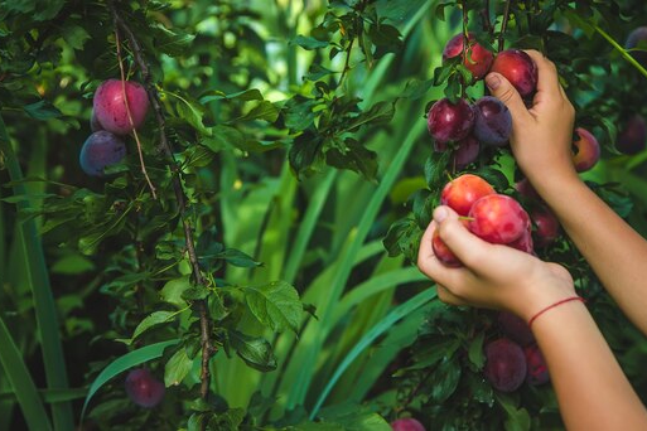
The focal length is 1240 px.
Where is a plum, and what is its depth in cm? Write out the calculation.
Location: (498, 219)
Endpoints: (469, 213), (530, 226)
Apparent size = sqrt((530 - 469)^2 + (226 - 213)^2) = 62 px
Actual size: about 4.5 cm
Depth = focal length * actual size / apparent size = 1240 * 4.5 / 62 = 90.0 cm
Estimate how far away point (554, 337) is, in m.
0.879
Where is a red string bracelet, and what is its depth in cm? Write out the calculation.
Location: (554, 305)
Endpoints: (530, 319), (580, 296)
Apparent size = sqrt((580 - 530)^2 + (319 - 296)^2) = 55 px
Actual size: about 4.0 cm
Depth = focal length * actual size / apparent size = 1240 * 4.0 / 55 = 90.2 cm
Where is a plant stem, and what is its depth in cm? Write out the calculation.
Location: (129, 114)
Endpoints: (114, 23), (154, 199)
Apparent size = sqrt((154 - 114)^2 + (199 - 23)^2) = 180 px
Actual size: about 14.4 cm
Depth = focal length * actual size / apparent size = 1240 * 14.4 / 180 = 99.2 cm
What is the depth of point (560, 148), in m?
1.048
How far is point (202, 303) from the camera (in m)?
0.981
